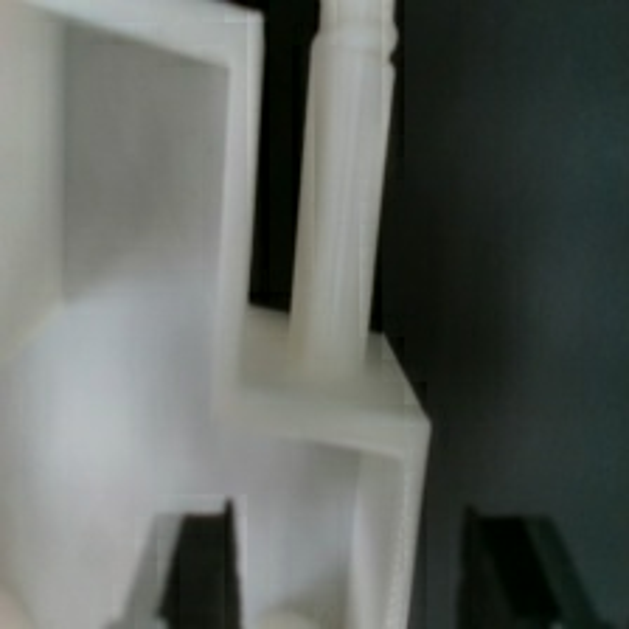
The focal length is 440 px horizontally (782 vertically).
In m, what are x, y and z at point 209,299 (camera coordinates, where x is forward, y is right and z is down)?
(0.092, -0.023, -0.001)

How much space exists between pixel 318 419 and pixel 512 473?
6.3cm

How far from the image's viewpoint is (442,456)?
0.347 ft

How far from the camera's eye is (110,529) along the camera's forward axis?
0.096 metres

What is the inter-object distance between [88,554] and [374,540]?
0.061 metres

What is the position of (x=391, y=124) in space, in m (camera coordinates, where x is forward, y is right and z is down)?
(0.093, 0.015, -0.022)

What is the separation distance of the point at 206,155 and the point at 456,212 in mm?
54

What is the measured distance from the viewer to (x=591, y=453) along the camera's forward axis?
0.364 feet

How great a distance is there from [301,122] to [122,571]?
6.7cm

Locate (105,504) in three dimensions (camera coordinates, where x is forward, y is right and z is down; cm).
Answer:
(9.5, -4.6, 2.3)

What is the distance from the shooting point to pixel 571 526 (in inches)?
4.45

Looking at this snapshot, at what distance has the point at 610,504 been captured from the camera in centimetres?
11.4

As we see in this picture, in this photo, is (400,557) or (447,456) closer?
(400,557)

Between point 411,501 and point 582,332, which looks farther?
point 582,332

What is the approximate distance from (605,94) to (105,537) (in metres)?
0.122

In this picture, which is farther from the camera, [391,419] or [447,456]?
[447,456]

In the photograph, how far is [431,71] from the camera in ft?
0.305

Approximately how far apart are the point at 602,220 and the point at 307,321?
72mm

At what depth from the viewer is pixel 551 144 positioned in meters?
0.098

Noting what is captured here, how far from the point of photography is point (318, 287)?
79 millimetres

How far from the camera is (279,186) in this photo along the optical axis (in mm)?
92
